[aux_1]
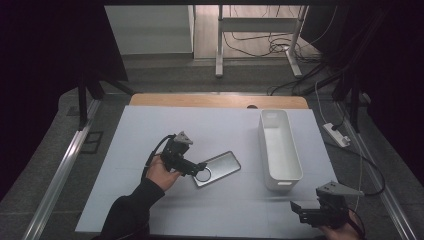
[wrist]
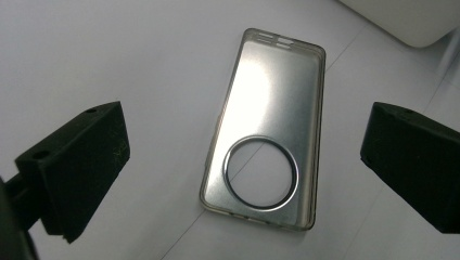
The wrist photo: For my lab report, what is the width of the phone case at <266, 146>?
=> 8.3 cm
